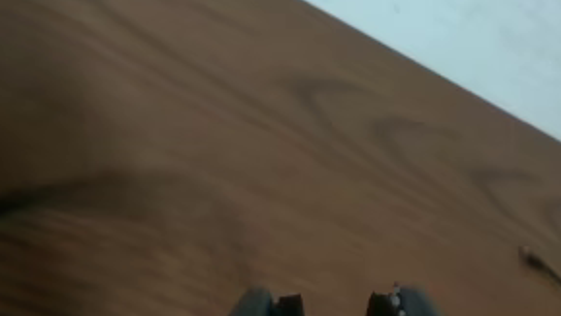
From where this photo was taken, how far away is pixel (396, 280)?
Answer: 48.9 cm
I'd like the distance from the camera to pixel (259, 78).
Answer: 51.0 cm
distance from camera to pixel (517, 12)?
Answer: 55.3 cm
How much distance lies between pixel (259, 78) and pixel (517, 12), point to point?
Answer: 24.7 cm
